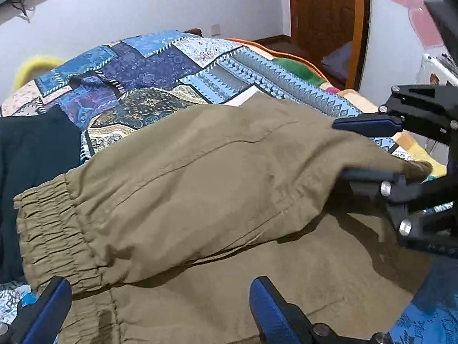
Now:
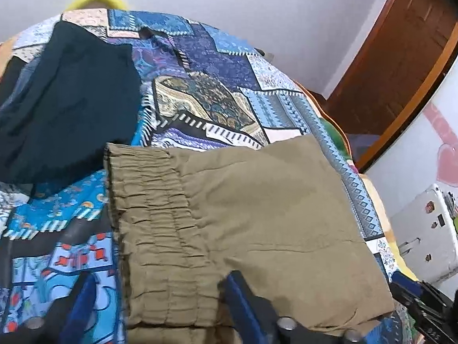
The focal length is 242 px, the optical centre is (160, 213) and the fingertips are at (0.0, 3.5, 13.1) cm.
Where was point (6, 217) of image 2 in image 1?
[16, 311]
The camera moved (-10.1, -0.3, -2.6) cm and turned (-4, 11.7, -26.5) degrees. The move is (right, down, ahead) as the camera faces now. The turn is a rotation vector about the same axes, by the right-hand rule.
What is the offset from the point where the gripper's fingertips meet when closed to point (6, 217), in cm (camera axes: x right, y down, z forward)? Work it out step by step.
Same point in image 1: (16, 311)
Lens distortion: too large to triangulate
Depth by eye: about 26.3 cm
Right of the camera: about -19.6 cm
Down from the camera: about 0.5 cm
Offset = (right, down, depth) - fingertips = (-19.6, 0.5, 26.3) - (0.0, 3.5, 13.1) = (-19.6, -3.0, 13.2) cm
Between the fingers? no
